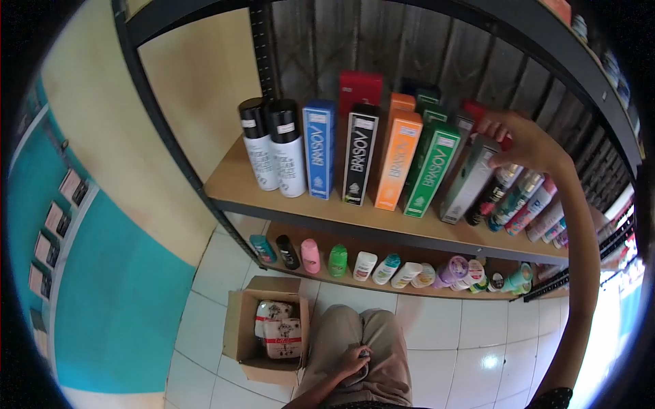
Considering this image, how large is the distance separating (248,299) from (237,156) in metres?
0.432

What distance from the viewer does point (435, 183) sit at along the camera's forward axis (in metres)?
0.287

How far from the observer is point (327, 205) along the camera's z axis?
391 millimetres

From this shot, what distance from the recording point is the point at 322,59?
0.610 meters

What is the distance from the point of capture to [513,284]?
0.569 meters

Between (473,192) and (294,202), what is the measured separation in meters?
0.315

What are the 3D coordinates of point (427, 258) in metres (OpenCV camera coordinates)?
(0.336, 0.158, 0.650)

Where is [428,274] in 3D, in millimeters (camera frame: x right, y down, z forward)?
(336, 212, 630)

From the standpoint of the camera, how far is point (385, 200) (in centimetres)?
35.0

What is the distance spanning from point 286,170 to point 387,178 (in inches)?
6.20

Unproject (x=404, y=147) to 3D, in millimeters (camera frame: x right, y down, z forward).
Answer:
(101, -87, 261)

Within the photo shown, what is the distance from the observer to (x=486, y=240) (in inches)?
12.85

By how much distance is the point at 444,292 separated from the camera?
0.661 m

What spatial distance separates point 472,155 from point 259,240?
576 millimetres

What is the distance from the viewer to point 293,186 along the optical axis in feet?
1.188

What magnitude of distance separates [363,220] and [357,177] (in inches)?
3.97

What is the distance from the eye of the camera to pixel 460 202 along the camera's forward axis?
0.302 m

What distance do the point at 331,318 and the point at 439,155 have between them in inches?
21.90
